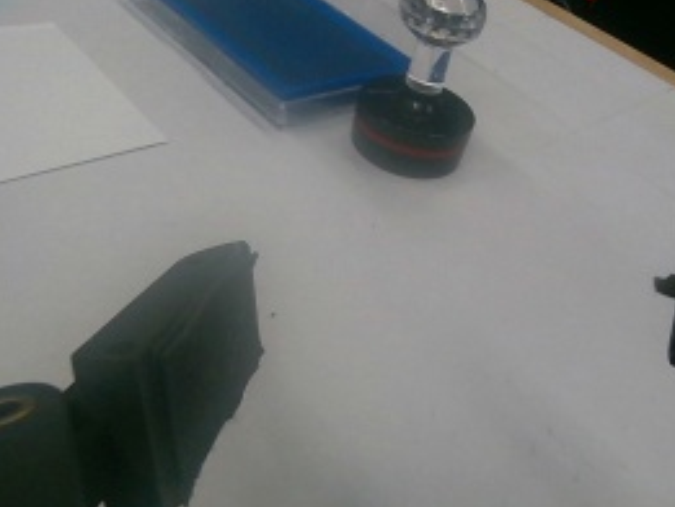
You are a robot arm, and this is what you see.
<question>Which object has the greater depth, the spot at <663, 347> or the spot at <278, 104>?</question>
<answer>the spot at <278, 104></answer>
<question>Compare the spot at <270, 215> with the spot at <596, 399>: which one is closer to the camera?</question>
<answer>the spot at <596, 399></answer>
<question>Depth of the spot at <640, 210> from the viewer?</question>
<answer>~256 millimetres</answer>
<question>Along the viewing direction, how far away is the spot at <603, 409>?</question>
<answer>~169 millimetres</answer>
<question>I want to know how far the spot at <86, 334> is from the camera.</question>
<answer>~164 millimetres</answer>
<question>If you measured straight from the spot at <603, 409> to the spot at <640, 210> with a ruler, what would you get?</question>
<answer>~129 millimetres</answer>
